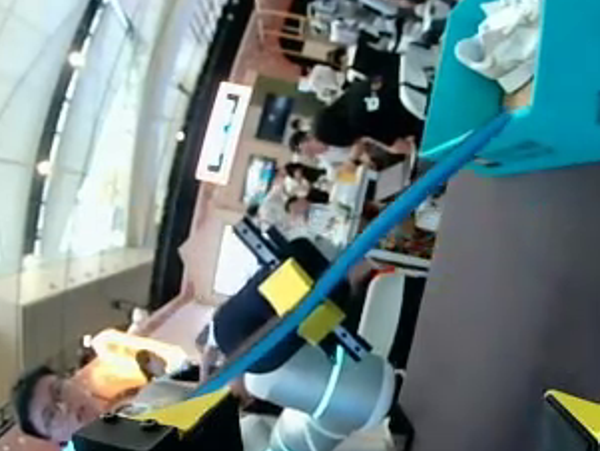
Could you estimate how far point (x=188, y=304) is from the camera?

It's about 7.360m away.

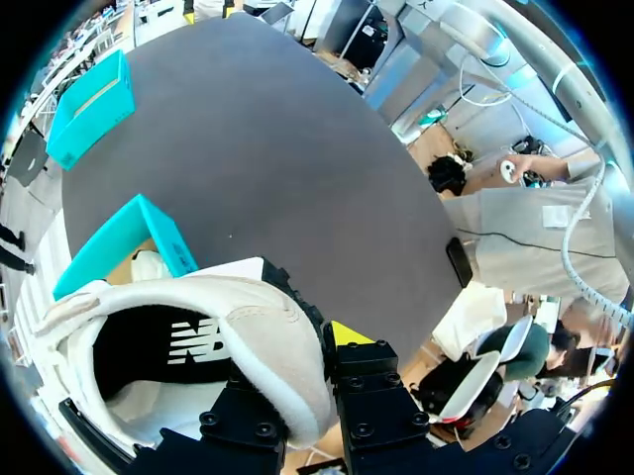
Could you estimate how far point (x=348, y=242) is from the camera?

It's about 0.451m away.

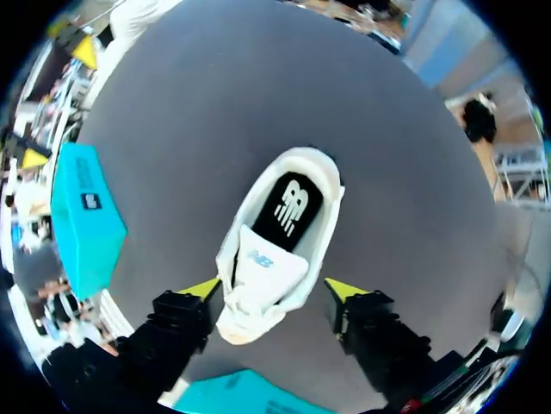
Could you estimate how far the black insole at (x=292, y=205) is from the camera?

It's about 0.204m away.

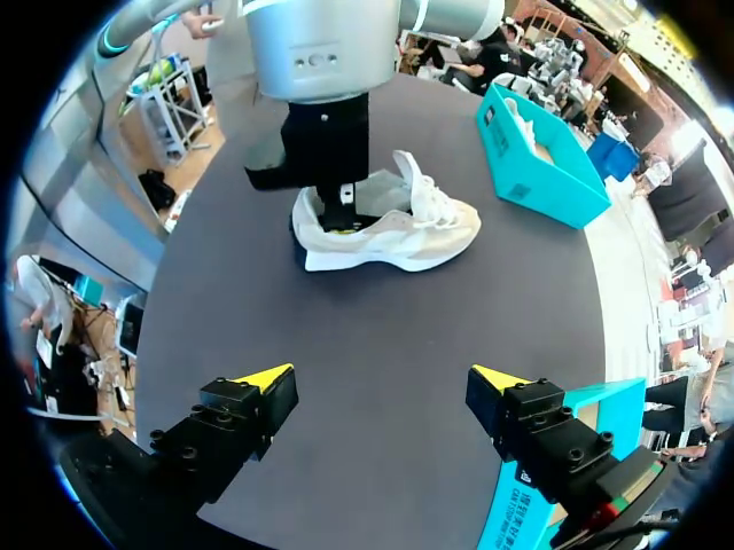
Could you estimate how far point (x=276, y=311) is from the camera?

It's about 0.317m away.

